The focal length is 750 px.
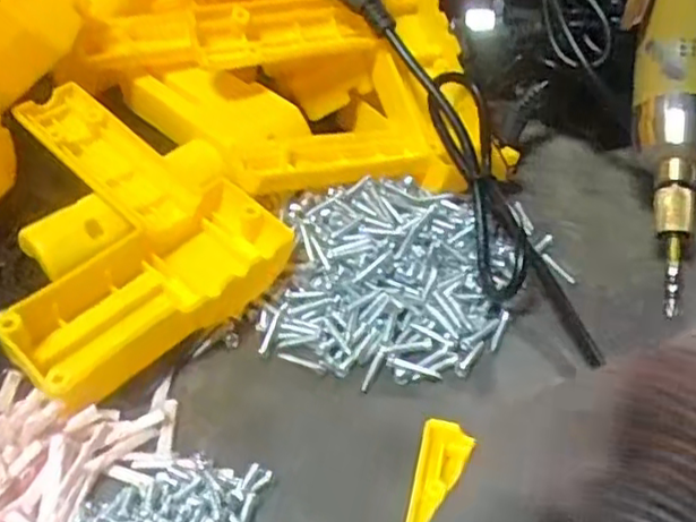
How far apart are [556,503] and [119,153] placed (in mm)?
272

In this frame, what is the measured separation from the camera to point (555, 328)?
326mm

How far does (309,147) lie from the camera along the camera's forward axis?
1.233 ft

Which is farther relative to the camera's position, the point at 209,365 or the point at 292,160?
the point at 292,160

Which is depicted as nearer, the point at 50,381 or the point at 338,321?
the point at 50,381

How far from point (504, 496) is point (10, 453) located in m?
0.18

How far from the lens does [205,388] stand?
0.31 m

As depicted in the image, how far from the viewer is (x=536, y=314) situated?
0.33 m

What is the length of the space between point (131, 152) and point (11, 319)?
105 millimetres

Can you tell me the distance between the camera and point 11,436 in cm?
26.8

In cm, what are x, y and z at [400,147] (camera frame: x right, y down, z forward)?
(2.7, -5.9, 39.4)

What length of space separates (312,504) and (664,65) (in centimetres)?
25.4

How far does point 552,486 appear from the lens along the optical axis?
15.6 centimetres

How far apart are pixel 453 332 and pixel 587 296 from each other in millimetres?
71

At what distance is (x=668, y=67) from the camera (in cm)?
35.1

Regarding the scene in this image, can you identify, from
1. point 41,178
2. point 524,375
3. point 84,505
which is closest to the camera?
point 84,505

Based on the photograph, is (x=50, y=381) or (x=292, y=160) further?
(x=292, y=160)

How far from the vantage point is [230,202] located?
1.115 feet

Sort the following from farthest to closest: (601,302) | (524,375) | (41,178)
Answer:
(41,178) > (601,302) > (524,375)

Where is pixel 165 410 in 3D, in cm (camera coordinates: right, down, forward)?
(-7.1, 5.8, 29.5)

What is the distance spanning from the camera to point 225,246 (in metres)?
0.34

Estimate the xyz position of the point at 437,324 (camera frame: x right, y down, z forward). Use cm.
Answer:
(3.9, 2.7, 32.6)

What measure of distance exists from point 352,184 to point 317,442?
132mm
